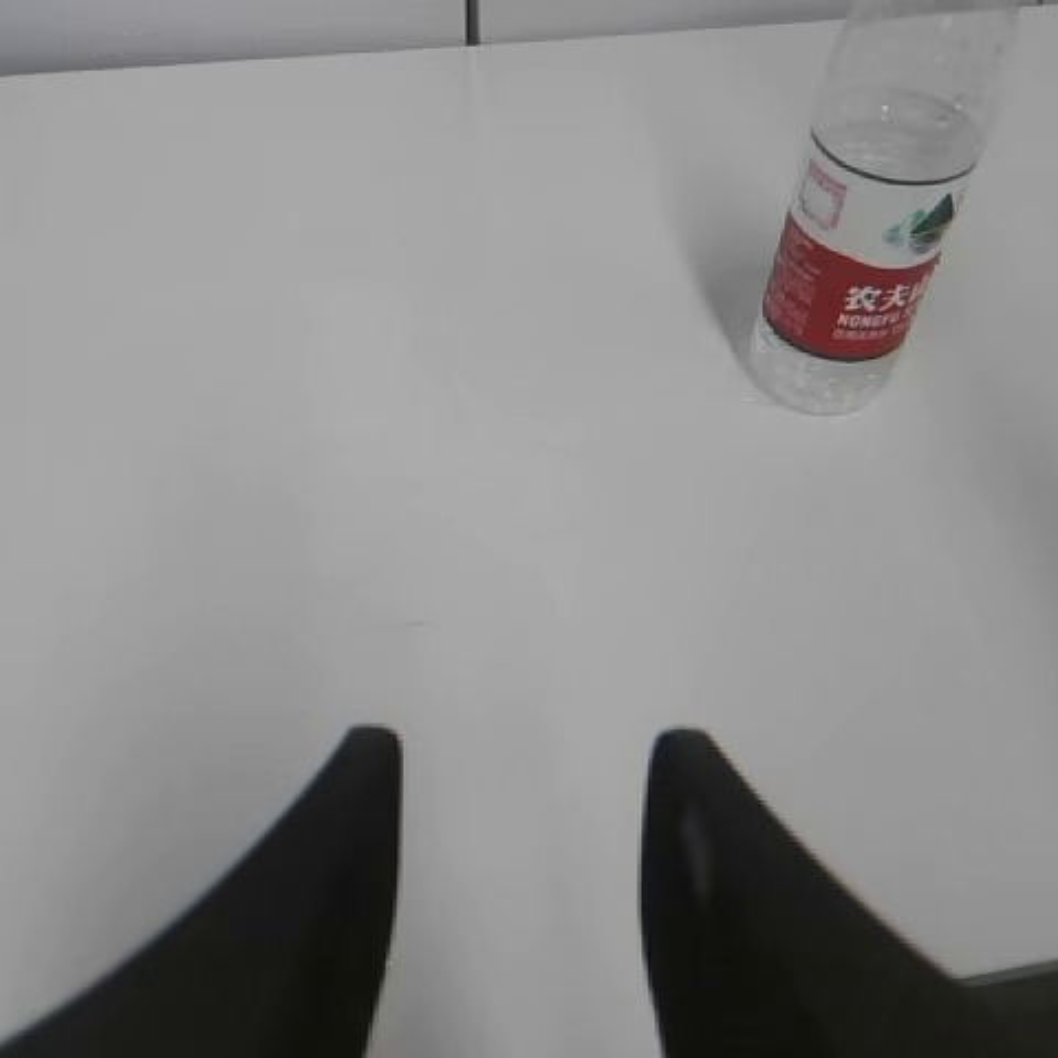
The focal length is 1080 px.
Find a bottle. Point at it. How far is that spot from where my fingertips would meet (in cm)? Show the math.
Where the fingertips would meet: at (531, 778), depth ≈ 12.0 cm
Bottle: at (911, 98), depth ≈ 37.2 cm
Forward = object depth − fingertip depth = 37.2 − 12.0 = 25.2 cm
Right of the fingertips ≈ 13.4 cm
Down from the fingertips ≈ -16.6 cm
Distance = √(forward² + right² + down²) = √(25.2² + 13.4² + (-16.6)²) = 33.0 cm
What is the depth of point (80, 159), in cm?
58.5
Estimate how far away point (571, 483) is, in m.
0.441
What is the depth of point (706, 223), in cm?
55.8
